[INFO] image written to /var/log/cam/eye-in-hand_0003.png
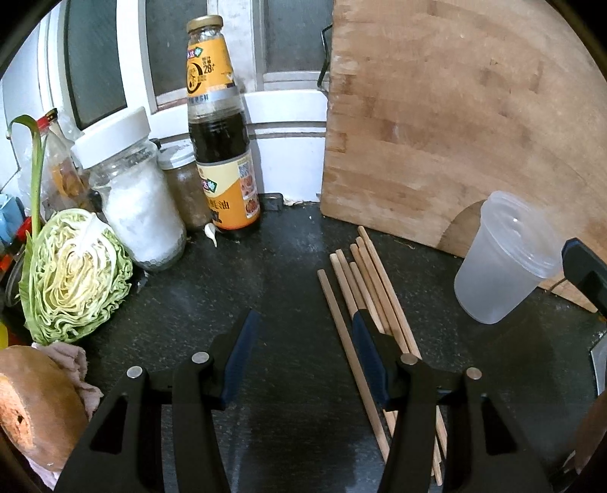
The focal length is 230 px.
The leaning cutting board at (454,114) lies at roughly 16 cm from the camera.
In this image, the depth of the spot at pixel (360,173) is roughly 24 cm.
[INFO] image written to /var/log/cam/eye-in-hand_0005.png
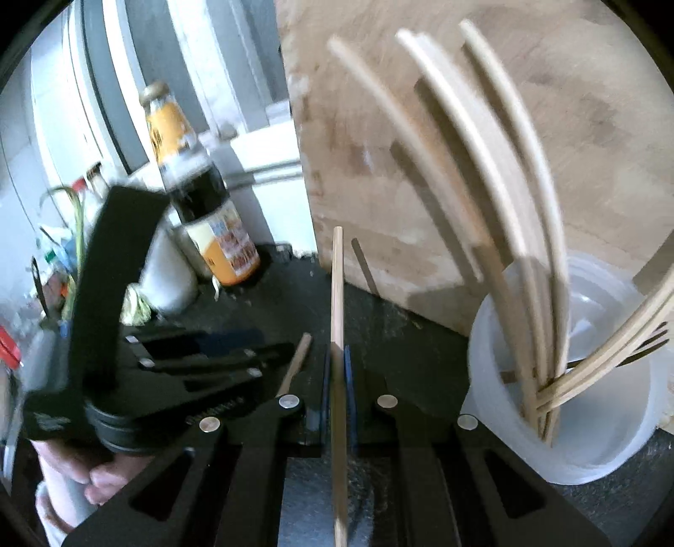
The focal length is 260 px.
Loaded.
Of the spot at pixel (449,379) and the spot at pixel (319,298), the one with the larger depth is the spot at pixel (319,298).
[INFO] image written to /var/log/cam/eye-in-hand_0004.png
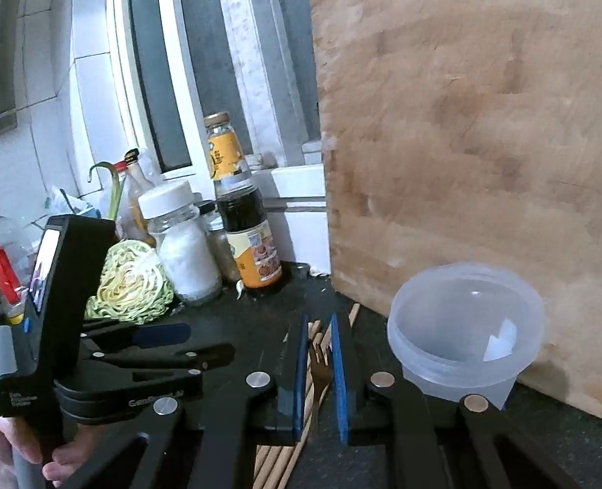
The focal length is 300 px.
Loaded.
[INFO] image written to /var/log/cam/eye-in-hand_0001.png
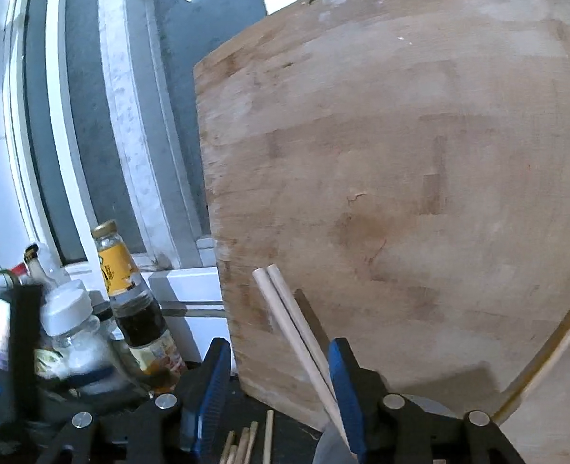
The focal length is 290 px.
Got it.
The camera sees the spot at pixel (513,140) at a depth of 11 cm.
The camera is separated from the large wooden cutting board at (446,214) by 14 cm.
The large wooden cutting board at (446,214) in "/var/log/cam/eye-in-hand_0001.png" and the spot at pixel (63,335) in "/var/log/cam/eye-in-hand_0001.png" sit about 40 cm from each other.
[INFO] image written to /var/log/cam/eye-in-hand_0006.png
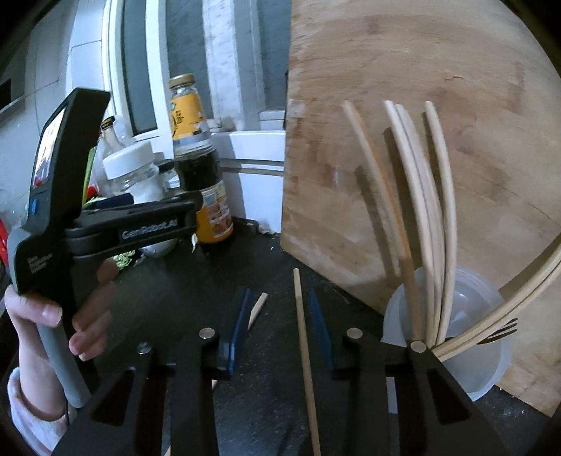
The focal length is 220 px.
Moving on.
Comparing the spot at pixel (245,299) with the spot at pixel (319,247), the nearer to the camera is the spot at pixel (245,299).
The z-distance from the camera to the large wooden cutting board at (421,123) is 11 cm.
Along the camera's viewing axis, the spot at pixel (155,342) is 19 cm out.
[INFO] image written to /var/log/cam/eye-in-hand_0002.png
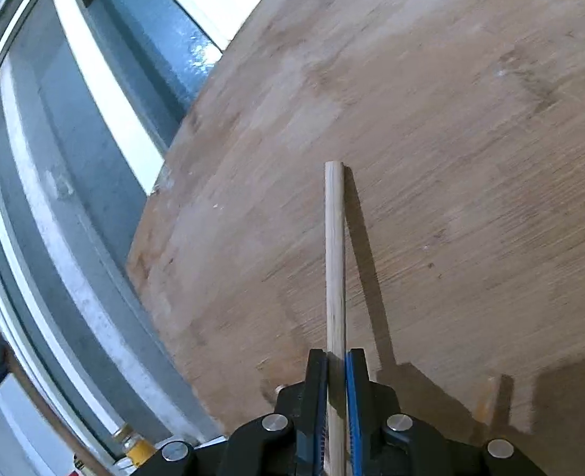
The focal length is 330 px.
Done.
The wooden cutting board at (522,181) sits 9 cm from the camera.
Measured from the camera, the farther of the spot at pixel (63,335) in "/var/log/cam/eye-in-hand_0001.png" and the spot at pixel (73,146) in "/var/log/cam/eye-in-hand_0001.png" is the spot at pixel (73,146) in "/var/log/cam/eye-in-hand_0001.png".
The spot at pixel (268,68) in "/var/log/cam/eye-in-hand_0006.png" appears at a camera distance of 27 cm.
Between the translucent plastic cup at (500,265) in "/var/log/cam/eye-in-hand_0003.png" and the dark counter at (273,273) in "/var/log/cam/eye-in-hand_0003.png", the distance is 21 cm.
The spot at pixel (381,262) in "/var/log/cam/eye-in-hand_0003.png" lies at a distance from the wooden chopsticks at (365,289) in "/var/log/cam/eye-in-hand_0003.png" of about 5 cm.
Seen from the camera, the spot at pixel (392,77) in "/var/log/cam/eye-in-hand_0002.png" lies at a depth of 11 cm.
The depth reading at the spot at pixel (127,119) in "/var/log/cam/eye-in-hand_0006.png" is 39 cm.
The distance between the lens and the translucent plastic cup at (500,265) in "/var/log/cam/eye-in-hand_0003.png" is 14 cm.
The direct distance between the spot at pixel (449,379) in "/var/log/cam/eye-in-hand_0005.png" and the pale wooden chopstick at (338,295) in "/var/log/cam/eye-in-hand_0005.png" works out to 10 cm.
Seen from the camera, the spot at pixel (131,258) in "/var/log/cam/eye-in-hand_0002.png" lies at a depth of 32 cm.
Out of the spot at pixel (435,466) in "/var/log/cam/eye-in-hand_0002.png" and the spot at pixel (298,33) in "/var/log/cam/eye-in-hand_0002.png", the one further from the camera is the spot at pixel (298,33) in "/var/log/cam/eye-in-hand_0002.png".
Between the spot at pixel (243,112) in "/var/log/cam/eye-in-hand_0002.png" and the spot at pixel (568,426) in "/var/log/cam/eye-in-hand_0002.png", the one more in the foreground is the spot at pixel (568,426) in "/var/log/cam/eye-in-hand_0002.png".
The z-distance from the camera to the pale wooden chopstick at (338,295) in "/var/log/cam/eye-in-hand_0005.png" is 14 cm.
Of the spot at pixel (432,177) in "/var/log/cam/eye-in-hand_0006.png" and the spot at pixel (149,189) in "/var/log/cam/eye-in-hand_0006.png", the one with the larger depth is the spot at pixel (149,189) in "/var/log/cam/eye-in-hand_0006.png".
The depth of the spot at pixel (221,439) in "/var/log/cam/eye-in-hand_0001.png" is 25 cm.
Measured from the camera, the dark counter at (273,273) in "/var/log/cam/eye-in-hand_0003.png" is 23 cm away.
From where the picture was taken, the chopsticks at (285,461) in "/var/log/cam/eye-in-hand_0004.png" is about 18 cm away.
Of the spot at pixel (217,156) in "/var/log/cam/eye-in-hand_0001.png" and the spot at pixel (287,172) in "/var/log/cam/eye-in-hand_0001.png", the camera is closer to the spot at pixel (287,172) in "/var/log/cam/eye-in-hand_0001.png".
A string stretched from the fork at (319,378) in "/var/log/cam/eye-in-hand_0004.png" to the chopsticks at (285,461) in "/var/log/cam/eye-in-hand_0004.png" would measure 8 cm.
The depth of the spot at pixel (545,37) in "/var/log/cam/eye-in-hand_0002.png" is 7 cm.
